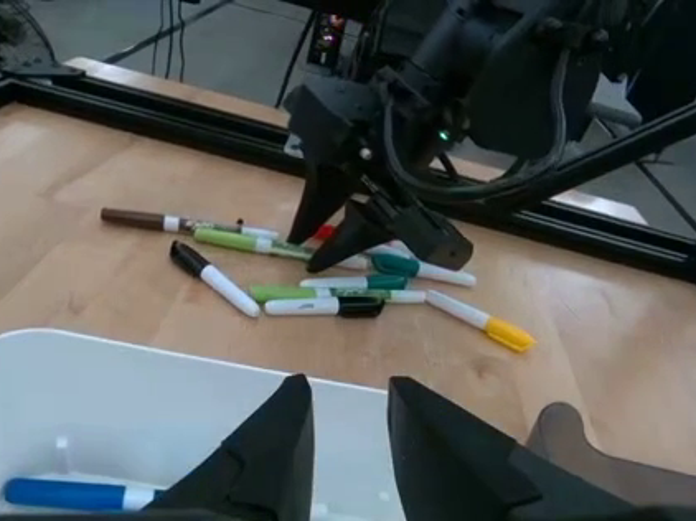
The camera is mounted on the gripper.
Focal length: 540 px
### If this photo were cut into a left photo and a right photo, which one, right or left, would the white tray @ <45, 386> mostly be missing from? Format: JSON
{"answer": "right"}

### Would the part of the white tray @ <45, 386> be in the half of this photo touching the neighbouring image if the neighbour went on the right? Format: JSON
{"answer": "no"}

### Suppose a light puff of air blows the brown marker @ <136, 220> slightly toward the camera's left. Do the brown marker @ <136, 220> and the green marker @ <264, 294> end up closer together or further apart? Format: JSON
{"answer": "further apart"}

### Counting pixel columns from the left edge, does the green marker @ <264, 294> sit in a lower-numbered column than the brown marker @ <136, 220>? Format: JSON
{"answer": "no"}

